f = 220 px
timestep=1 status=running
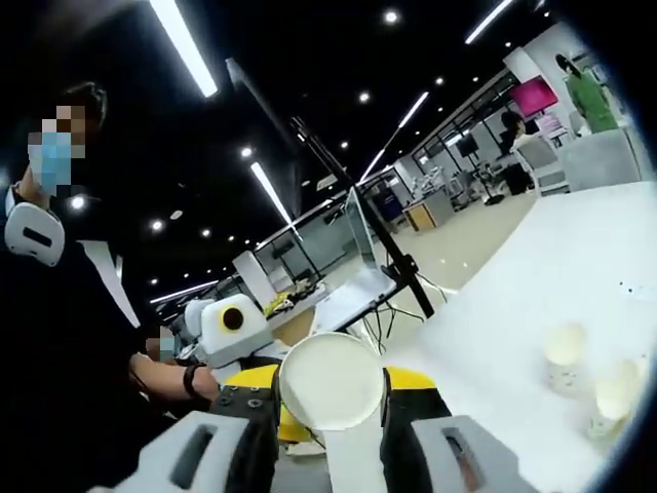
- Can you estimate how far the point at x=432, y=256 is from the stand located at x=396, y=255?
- About 2.66 metres
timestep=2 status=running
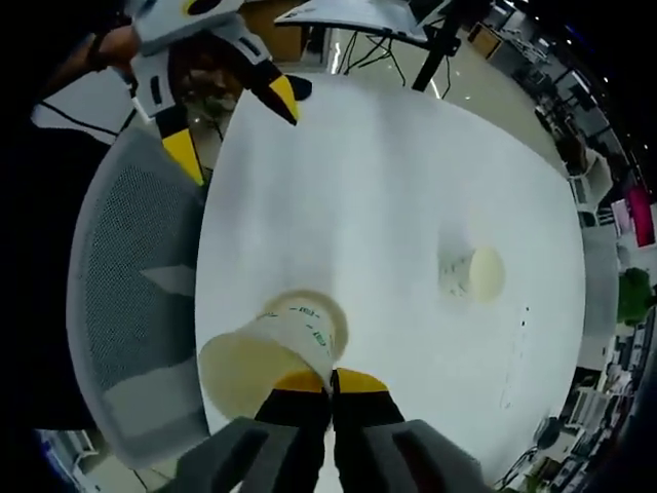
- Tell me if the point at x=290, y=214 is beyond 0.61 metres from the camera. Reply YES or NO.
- NO
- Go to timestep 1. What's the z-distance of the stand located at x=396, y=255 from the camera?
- About 0.63 metres
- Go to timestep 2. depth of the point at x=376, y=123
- About 0.31 metres
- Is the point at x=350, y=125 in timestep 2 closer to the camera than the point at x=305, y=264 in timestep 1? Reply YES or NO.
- YES
